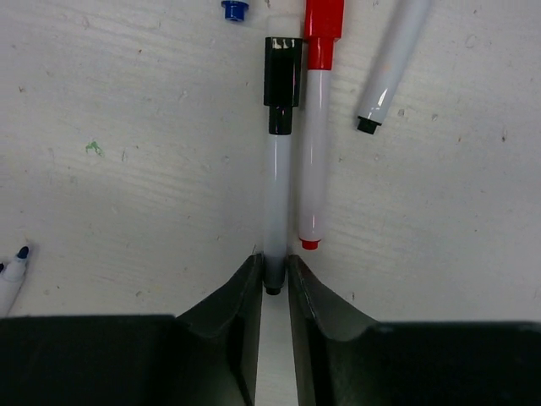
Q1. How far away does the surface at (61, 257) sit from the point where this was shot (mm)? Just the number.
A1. 151

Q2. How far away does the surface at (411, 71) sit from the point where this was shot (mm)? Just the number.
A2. 126

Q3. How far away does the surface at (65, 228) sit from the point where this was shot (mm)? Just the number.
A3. 146

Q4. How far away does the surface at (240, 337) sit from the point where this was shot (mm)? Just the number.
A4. 68

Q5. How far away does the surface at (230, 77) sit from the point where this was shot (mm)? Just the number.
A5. 127

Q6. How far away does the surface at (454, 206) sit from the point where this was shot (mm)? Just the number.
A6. 144

